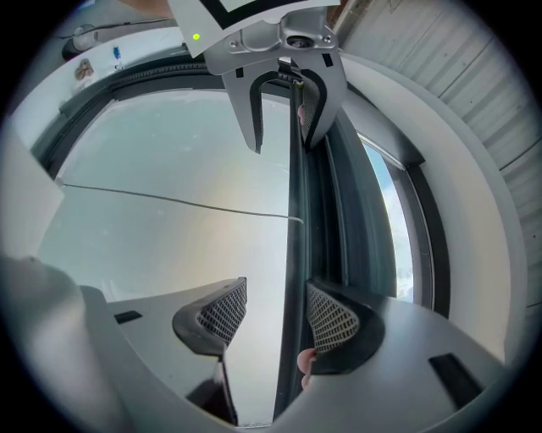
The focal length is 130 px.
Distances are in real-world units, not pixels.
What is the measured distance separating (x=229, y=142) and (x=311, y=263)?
0.234 meters

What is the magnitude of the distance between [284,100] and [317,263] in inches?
16.77

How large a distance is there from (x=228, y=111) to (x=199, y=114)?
0.213 ft

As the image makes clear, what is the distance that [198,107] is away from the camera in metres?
0.218

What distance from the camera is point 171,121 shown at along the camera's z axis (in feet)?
0.619

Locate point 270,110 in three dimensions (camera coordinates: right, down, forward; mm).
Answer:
(-7, -273, 271)

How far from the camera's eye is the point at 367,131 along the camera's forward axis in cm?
36.9

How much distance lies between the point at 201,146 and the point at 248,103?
0.158m

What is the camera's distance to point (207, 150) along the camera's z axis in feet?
0.631

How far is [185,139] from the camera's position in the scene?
0.185 metres

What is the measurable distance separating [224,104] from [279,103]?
0.154 meters

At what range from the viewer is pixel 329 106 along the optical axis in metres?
0.092

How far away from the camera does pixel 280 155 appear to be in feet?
0.752

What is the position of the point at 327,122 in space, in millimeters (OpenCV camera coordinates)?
(54, -96, 106)

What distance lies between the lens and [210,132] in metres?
0.204

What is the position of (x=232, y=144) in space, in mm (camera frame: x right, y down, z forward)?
(-74, -133, 209)

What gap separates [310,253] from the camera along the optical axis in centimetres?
10.7
